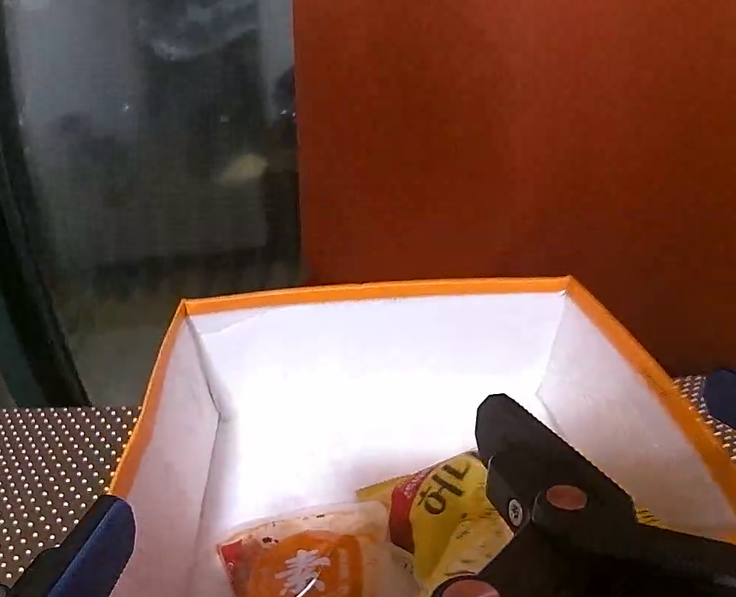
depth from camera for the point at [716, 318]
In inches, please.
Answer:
15.7in
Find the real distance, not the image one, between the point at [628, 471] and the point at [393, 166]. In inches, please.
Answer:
9.7in
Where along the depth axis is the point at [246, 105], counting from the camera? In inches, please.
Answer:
18.8in
